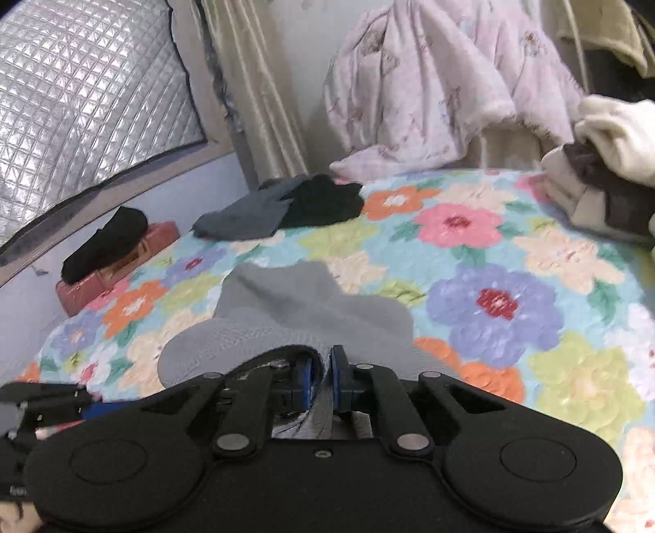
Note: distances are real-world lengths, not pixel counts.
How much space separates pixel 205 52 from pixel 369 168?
3.552 feet

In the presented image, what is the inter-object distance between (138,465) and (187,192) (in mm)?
1325

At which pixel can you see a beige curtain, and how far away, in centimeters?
(249, 82), 105.7 centimeters

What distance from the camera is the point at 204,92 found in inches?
44.44

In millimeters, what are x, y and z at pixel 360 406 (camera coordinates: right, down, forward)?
(12, 39, 91)

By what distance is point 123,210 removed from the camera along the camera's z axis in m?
0.82

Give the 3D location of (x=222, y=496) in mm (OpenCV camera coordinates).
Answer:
(-18, 38, 43)

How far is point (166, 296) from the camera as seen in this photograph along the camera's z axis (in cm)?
52.1

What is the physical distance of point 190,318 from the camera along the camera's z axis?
1.414 ft

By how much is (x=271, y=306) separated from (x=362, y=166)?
0.59 metres

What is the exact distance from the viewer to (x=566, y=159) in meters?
0.39

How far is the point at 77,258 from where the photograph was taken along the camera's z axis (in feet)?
2.18

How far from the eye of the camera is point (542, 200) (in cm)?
46.1

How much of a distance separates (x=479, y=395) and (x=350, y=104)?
1.10 meters

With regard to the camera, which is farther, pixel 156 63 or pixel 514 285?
pixel 156 63

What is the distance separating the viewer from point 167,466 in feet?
0.15

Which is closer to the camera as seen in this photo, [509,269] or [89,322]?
[509,269]

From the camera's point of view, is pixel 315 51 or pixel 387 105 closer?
pixel 387 105
